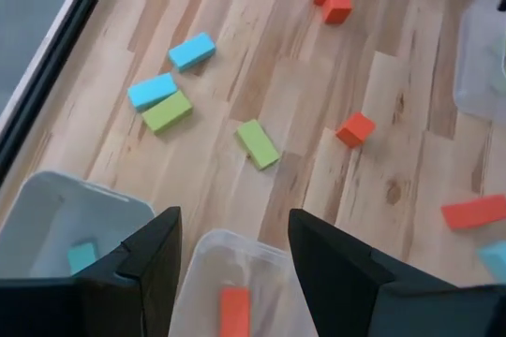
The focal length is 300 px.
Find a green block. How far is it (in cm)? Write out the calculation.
Pixel: (257, 143)
Edges: (243, 123), (270, 164)
Apparent size = sqrt((270 - 243)^2 + (164 - 123)^2) = 49 px
Actual size: about 6.3 cm
Distance from the camera = focal length * actual size / apparent size = 300 * 6.3 / 49 = 38.6 cm
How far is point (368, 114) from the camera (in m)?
0.420
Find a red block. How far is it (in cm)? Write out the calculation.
Pixel: (471, 214)
Edges: (474, 200), (480, 226)
Apparent size = sqrt((480 - 474)^2 + (226 - 200)^2) = 27 px
Actual size: about 3.1 cm
Distance from the camera = focal length * actual size / apparent size = 300 * 3.1 / 27 = 34.4 cm
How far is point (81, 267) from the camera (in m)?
0.340
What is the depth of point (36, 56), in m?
0.413
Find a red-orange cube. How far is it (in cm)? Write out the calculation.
Pixel: (357, 127)
Edges: (345, 120), (366, 139)
Apparent size = sqrt((366 - 345)^2 + (139 - 120)^2) = 28 px
Actual size: about 3.4 cm
Distance from the camera = focal length * actual size / apparent size = 300 * 3.4 / 28 = 36.4 cm
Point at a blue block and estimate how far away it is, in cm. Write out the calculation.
Pixel: (194, 51)
Edges: (173, 62), (212, 40)
Apparent size = sqrt((212 - 173)^2 + (62 - 40)^2) = 45 px
Actual size: about 6.3 cm
Distance from the camera = focal length * actual size / apparent size = 300 * 6.3 / 45 = 42.0 cm
